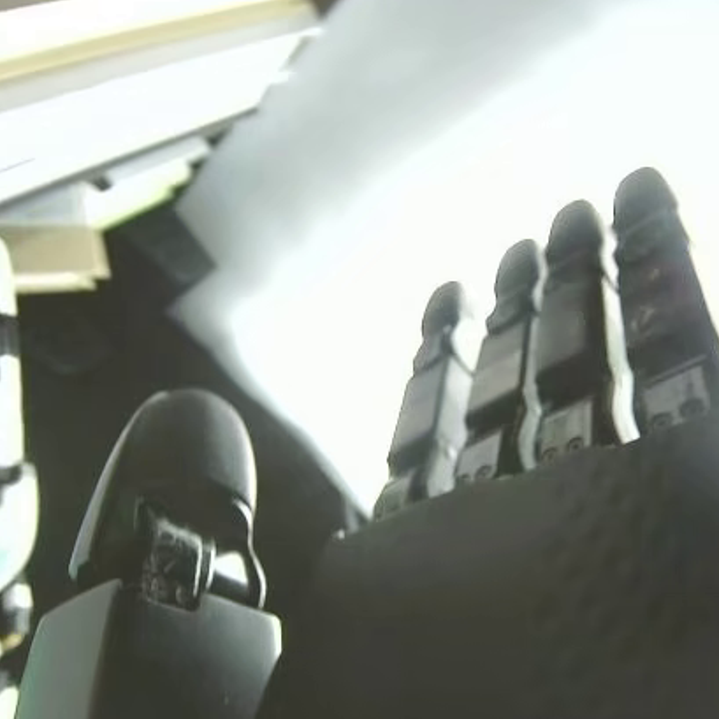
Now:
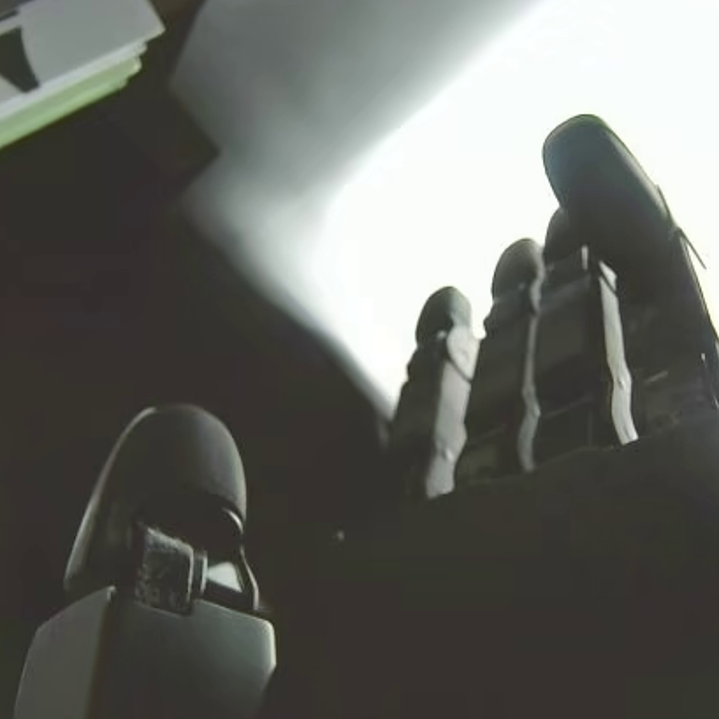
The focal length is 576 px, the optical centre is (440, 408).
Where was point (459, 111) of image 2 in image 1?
[429, 246]
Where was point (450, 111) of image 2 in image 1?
[422, 245]
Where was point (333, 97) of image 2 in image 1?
[322, 229]
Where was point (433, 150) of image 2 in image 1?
[406, 274]
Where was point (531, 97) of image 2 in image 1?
[488, 238]
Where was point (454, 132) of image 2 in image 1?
[424, 262]
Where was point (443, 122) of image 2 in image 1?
[416, 253]
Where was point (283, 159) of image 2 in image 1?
[275, 275]
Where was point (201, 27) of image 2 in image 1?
[211, 167]
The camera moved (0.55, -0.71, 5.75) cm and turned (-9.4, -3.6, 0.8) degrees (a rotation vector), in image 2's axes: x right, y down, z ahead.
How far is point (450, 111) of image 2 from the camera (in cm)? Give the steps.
Same point in image 1: (422, 245)
Lens distortion: small
Without the rotation = (422, 245) rotated by (9.4, 3.6, -0.8) degrees = (455, 137)
Shift in y = 137 − 111 = 26 px
Pixels from centre = 137 − 408 = -271 px
Depth = (focal length × move down − pixels from centre × move ahead) ÷ shift = (576 × (-0.71) − (-271) × 5.75) ÷ 26 = (-408.96 − (-1558.25)) ÷ 26 = 1149.29 ÷ 26 = 44.2 cm
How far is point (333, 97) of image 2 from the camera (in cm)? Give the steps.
Same point in image 1: (322, 229)
Lens distortion: small
Without the rotation = (322, 229) rotated by (9.4, 3.6, -0.8) degrees = (349, 123)
Shift in y = 123 − 97 = 26 px
Pixels from centre = 123 − 408 = -285 px
Depth = (focal length × move down − pixels from centre × move ahead) ÷ shift = (576 × (-0.71) − (-285) × 5.75) ÷ 26 = (-408.96 − (-1638.75)) ÷ 26 = 1229.79 ÷ 26 = 47.3 cm
